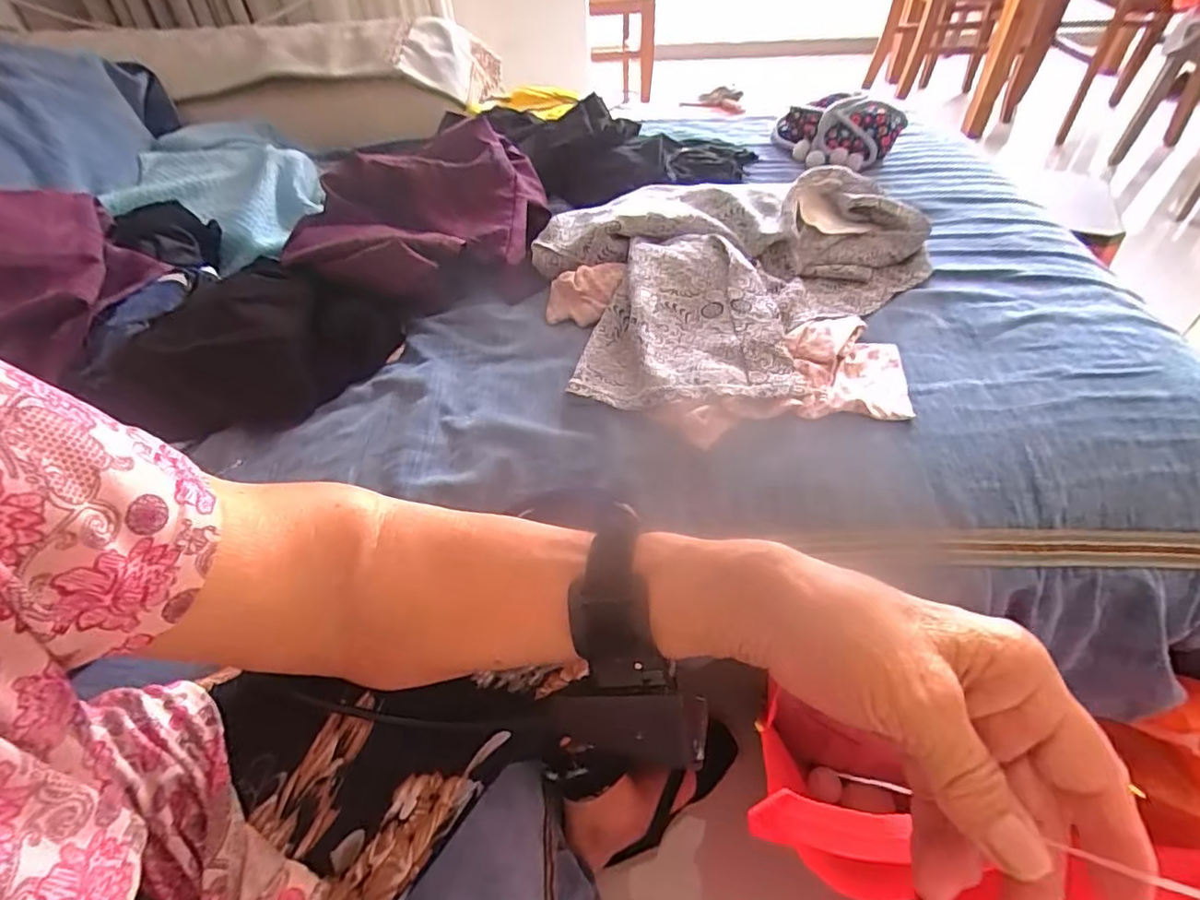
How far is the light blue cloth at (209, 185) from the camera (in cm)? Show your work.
Edges: (99, 199), (324, 195)
True size ≈ 30.1 cm
Size in pixels = √((324 − 99)² + (199 − 195)²) = 225 px
Focal length ≈ 590 px
Distance = focal length × true size / size in pixels = 590 × 30.1 / 225 = 78.9 cm
